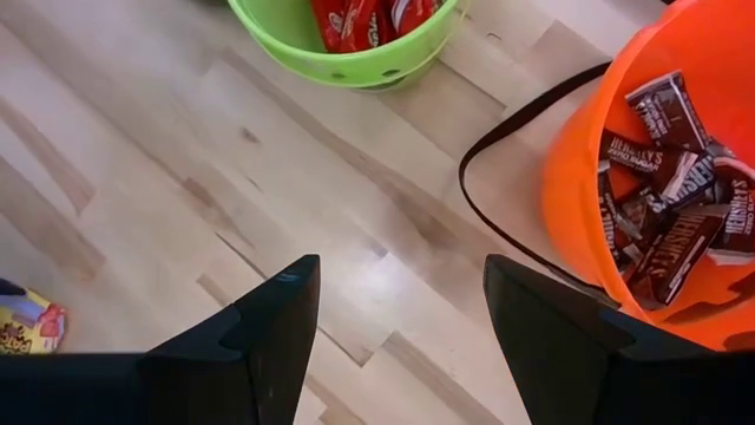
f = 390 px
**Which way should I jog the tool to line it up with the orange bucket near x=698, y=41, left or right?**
right

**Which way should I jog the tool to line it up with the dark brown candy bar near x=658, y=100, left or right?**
right

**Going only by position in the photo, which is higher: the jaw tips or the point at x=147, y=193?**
the point at x=147, y=193

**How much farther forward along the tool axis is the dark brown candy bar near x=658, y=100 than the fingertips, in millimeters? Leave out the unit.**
169

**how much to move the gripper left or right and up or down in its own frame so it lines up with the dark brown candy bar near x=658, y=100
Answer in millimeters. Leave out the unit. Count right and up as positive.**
[179, 35]

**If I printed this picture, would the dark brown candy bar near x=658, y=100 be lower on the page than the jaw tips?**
no

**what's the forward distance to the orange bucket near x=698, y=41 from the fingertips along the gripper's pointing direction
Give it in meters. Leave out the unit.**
0.129

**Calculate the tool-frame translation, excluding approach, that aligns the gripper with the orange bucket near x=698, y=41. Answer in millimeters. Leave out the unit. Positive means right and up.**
[163, 69]

